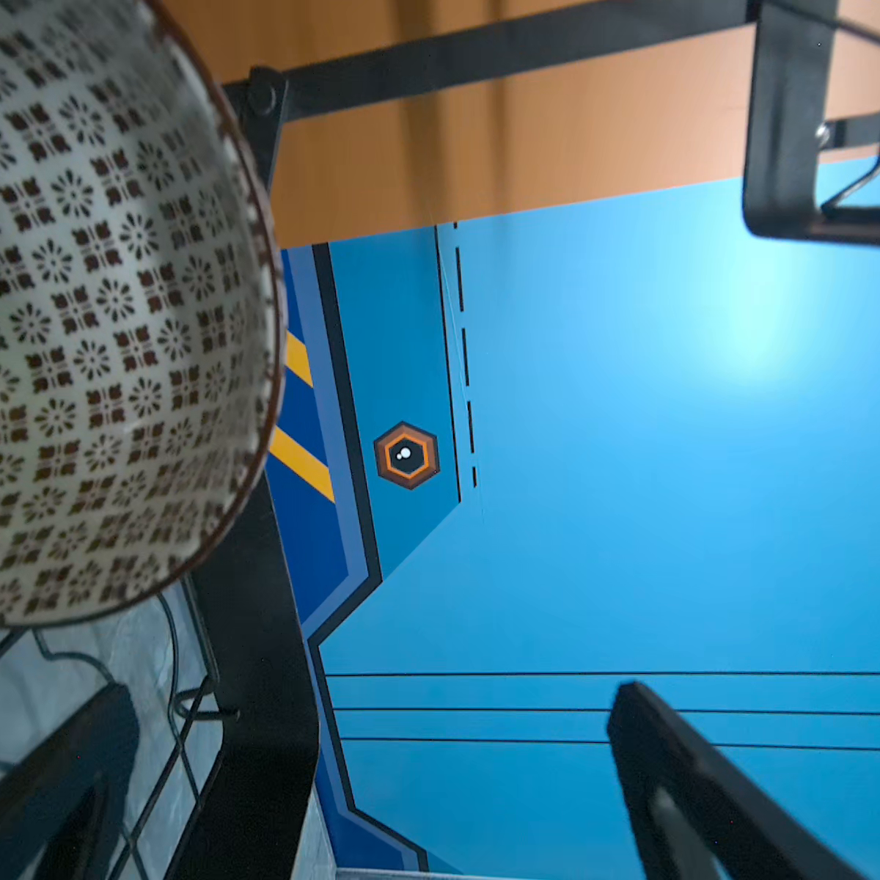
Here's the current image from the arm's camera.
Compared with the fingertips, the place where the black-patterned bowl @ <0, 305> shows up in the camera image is higher.
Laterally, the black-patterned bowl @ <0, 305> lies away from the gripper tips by 10.0 centimeters left.
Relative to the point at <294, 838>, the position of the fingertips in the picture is higher.
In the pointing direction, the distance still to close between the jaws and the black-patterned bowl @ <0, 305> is 6.4 centimeters.
